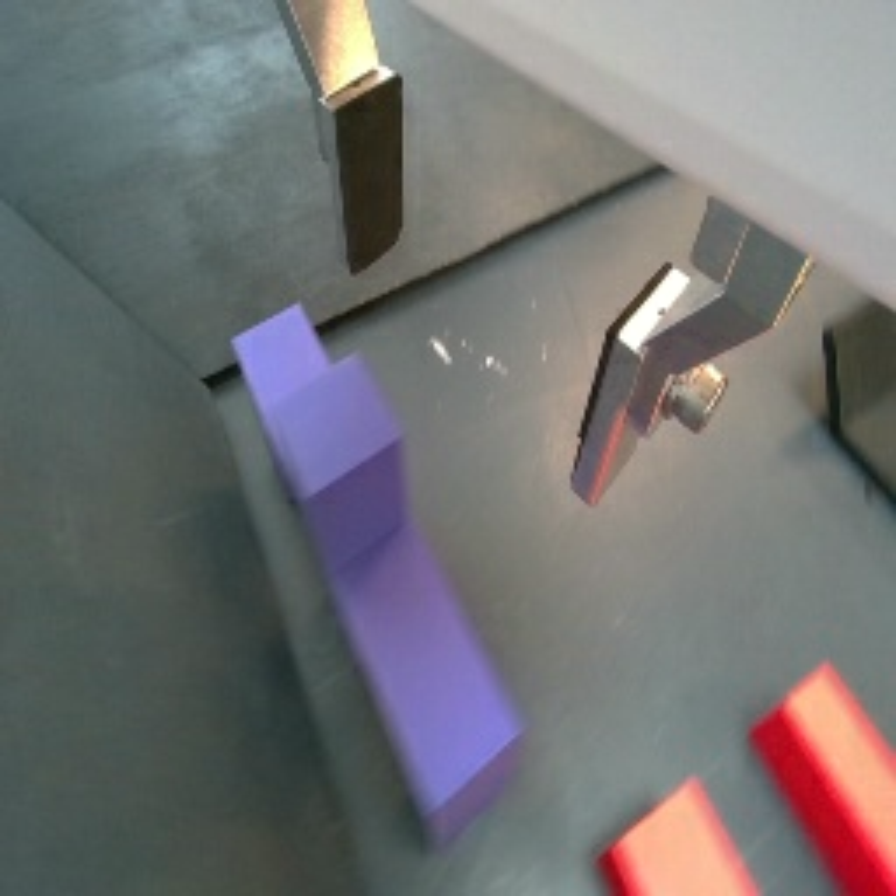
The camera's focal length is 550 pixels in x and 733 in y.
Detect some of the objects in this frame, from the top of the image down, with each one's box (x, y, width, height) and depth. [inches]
purple block: [231, 304, 98, 172], 8.5 in
purple block: [270, 357, 136, 213], 6.2 in
purple block: [332, 525, 190, 319], 6.1 in
red block: [752, 665, 144, 231], 7.2 in
red block: [598, 780, 162, 116], 6.8 in

